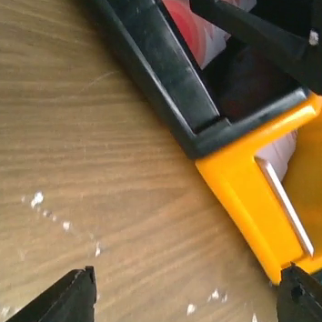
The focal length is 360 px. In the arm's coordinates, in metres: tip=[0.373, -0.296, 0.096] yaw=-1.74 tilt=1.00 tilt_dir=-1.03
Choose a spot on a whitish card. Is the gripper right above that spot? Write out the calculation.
Whitish card: at (284, 204)
Spot straight below the gripper: (38, 264)
Error right in the image ≈ 0.124 m
Error up in the image ≈ 0.025 m
Image right, in the arm's axes = (cos(yaw), sin(yaw)) = (cos(-1.74), sin(-1.74)) = (-0.168, -0.986)
Image up, in the arm's axes = (-sin(yaw), cos(yaw)) = (0.986, -0.168)
Move = error right × image right + error up × image up = 0.124 × (-0.168, -0.986) + 0.025 × (0.986, -0.168) = (0.004, -0.126) m
Target = tip + move = (0.373, -0.296) + (0.004, -0.126) = (0.377, -0.422) m
Length of the move = √(0.004² + (-0.126)²) = 0.126 m
Lined up (within 0.02 m)? 0.126 ≥ 0.02, so no
